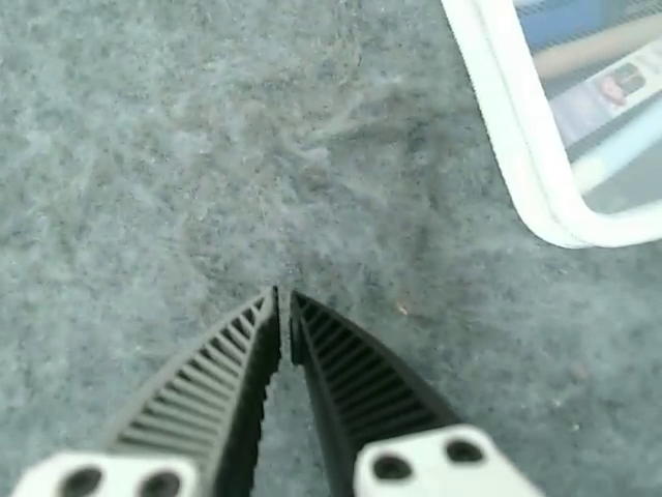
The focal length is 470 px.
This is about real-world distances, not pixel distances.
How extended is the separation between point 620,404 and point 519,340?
0.038 meters

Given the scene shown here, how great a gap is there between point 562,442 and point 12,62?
0.778 feet

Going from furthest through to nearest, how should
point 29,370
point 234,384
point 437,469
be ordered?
1. point 29,370
2. point 234,384
3. point 437,469

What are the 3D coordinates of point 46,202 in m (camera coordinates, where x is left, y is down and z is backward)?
(0.099, -0.016, -0.164)

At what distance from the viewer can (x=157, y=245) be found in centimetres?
16.3

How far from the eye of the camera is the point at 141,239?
6.43 inches

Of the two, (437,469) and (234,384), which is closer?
(437,469)

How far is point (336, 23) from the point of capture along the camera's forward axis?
182mm

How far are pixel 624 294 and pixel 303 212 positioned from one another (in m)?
0.116

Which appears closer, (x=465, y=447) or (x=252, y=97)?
(x=465, y=447)

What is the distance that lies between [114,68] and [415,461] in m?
0.174

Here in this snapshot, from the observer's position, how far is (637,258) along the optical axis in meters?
0.167

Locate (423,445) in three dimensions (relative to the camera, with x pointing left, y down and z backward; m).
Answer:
(-0.015, 0.032, -0.076)

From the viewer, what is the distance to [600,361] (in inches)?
6.25

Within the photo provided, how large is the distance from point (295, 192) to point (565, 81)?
0.106m

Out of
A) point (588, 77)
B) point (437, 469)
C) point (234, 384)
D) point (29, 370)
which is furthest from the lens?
point (588, 77)

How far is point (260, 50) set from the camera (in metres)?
0.181

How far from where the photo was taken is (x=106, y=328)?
0.155 meters

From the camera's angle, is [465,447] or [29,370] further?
[29,370]

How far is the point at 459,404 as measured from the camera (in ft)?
0.509

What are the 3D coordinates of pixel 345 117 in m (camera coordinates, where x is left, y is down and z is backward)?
(-0.006, -0.049, -0.174)

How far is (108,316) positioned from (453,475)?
0.126m

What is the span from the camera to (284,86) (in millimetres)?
178
